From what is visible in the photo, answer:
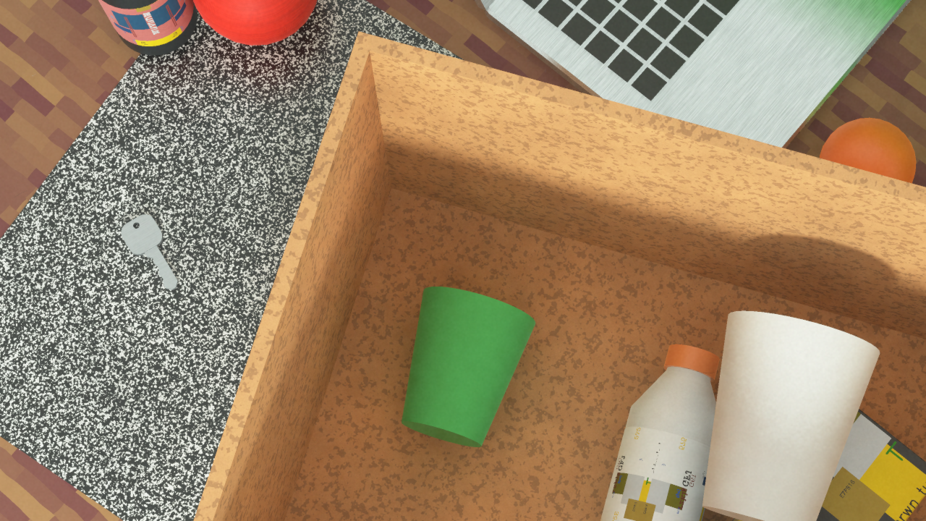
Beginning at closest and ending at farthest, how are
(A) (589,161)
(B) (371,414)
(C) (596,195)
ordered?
(A) (589,161) < (C) (596,195) < (B) (371,414)

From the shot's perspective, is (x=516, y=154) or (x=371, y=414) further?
(x=371, y=414)

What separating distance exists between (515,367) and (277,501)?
0.506ft

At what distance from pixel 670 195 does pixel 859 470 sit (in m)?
0.182

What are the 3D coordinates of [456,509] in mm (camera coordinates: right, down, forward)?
(-4, 146, 845)

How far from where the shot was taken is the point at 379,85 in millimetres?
726

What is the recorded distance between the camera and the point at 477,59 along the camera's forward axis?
0.921 metres

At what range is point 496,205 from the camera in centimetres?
86.6

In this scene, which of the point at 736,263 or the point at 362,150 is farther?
the point at 736,263

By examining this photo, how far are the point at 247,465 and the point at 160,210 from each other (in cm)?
26.9

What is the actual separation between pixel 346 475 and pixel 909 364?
0.344 m

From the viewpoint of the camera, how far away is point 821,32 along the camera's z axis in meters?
0.912

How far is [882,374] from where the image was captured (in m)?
0.866

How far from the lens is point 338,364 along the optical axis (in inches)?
34.14

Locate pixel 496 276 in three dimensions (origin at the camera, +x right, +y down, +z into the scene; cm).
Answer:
(2.1, 1.0, 88.1)

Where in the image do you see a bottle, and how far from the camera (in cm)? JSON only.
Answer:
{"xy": [667, 443], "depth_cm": 80.1}

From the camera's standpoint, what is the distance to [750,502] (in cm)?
71.8

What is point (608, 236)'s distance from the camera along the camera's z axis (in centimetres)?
85.9
